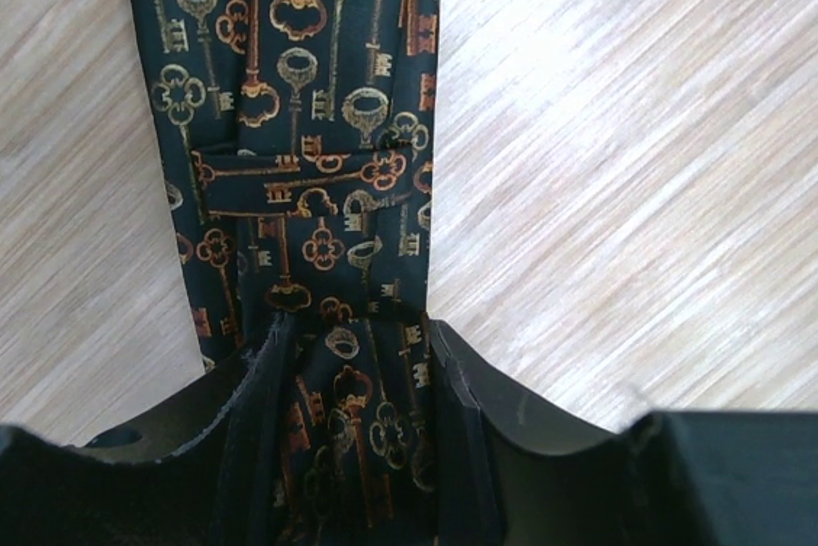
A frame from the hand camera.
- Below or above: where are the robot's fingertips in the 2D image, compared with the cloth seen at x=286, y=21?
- below
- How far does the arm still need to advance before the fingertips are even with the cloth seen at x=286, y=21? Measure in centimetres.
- 3.9 cm
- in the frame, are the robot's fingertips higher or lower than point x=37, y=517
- higher
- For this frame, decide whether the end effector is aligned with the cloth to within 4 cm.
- no
